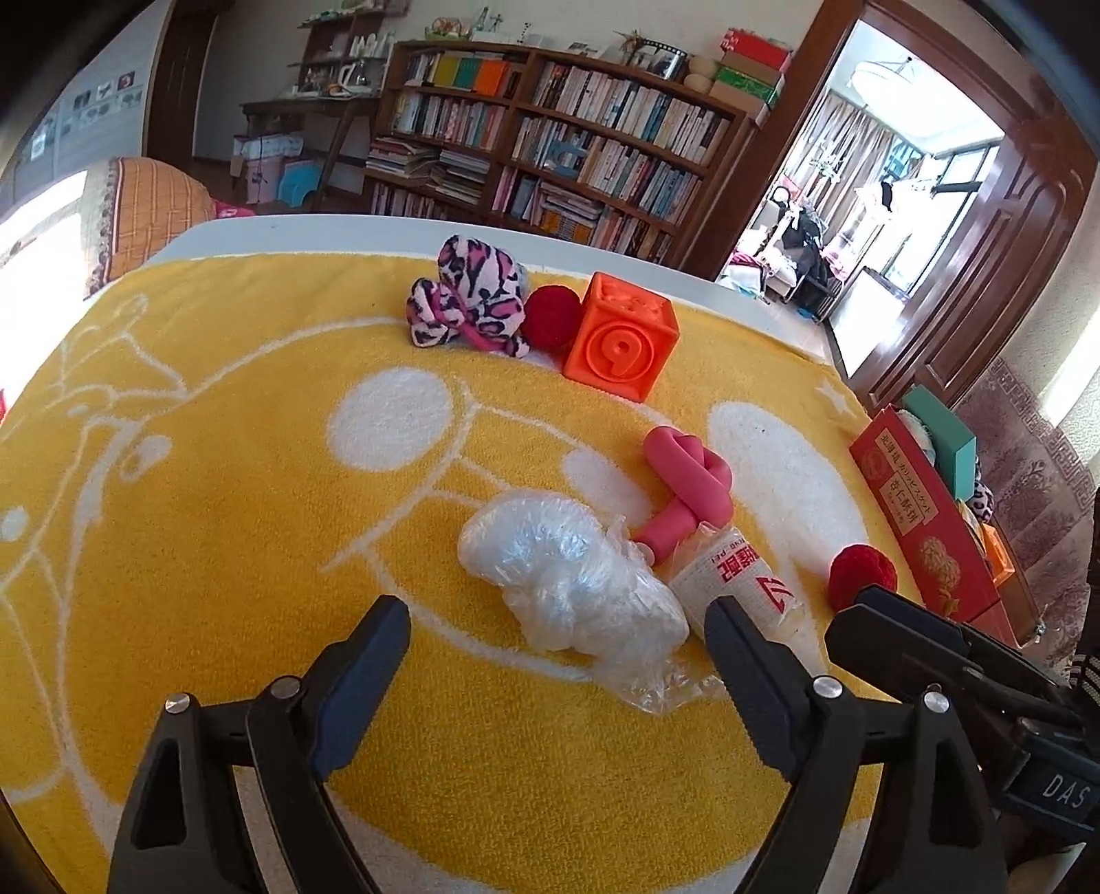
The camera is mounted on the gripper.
Q: If a robot used the white roll's position as its estimate of where the red ball is, which way would that estimate be off in the image, left or right?
A: Right.
Q: If this photo were mirrored by mistake, on which side of the red ball would the white roll appear, right or left?
A: Left.
Q: Would a line sliding down from the top of the photo reach the white roll before the orange cube located at (619, 341)?
A: No.
Q: Would the orange cube located at (619, 341) lead if the white roll and the orange cube located at (619, 341) got reeled in toward the camera together?
A: No.
Q: Would the yellow towel located at (207, 482) mostly fit inside a crop of the image's right half?
A: No.
